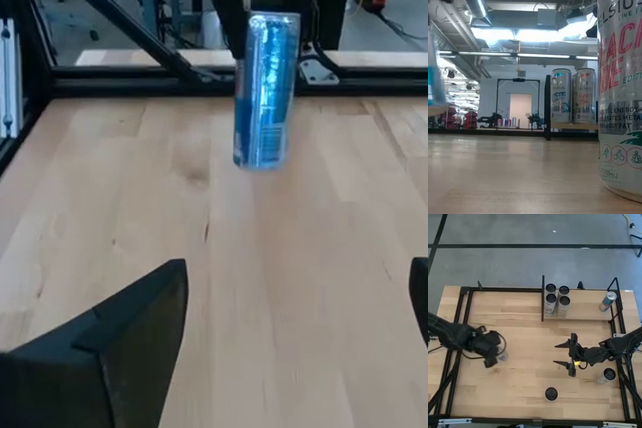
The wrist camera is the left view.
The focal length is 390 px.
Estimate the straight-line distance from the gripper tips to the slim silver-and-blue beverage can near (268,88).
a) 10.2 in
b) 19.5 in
a
